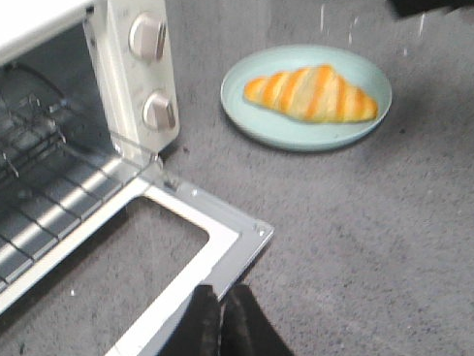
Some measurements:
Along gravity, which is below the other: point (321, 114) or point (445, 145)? Point (445, 145)
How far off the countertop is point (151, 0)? 7.0 in
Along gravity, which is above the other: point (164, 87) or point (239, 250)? Point (164, 87)
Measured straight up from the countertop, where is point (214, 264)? 1.3 in
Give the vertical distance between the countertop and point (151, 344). 1.3 in
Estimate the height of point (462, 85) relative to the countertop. 0.0 in
